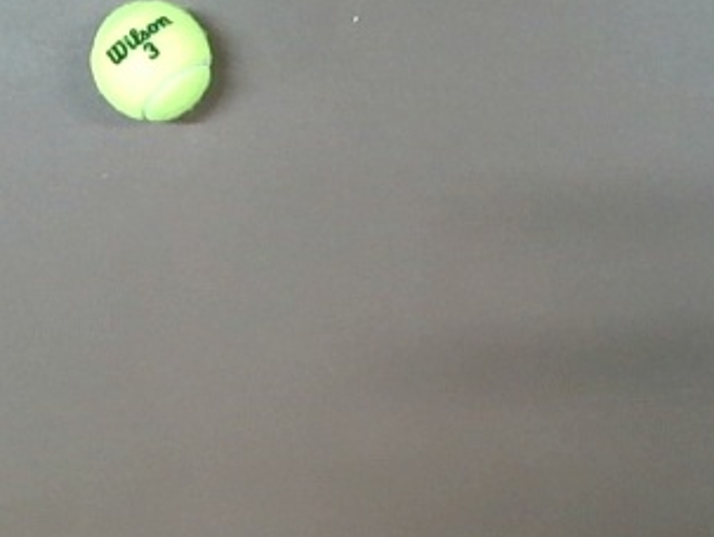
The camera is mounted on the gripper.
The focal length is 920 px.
Q: The spot at 616,1: less than 100 cm from camera?
A: yep
Q: Say the depth of the spot at 15,453. Roughly is fine. Answer in a sentence.
A: The spot at 15,453 has a depth from the camera of 60 cm.
Q: i need the depth for the spot at 496,458
Roughly is fine. Answer in a sentence.
A: The depth at the spot at 496,458 is 61 cm.
Q: what is distance of the spot at 3,241 to the camera
Roughly is fine. Answer in a sentence.
A: The depth of the spot at 3,241 is 58 cm.
